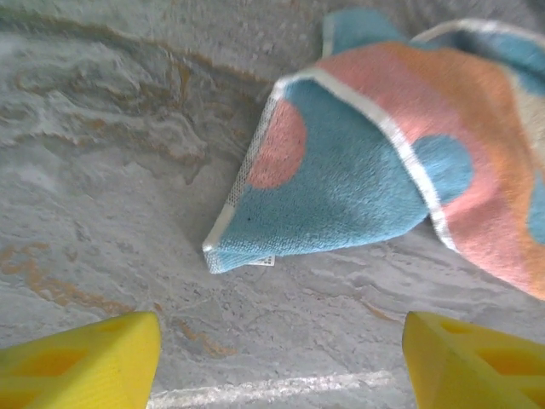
Distance of the spot at (117, 66) from the lens? I need it in centimeters. No need to be exact. Reply in plain English.

The camera is 16 cm from the spot at (117, 66).

Along the viewing direction, how far away is the spot at (1, 290)? I need it in centimeters. No need to be exact. Reply in plain English.

15 cm from the camera.

Taking depth into account, what's the distance between the spot at (308, 26) and the spot at (130, 295)? I need it in centimeters. No need to be exact. Reply in plain English.

Best guess: 17 cm.

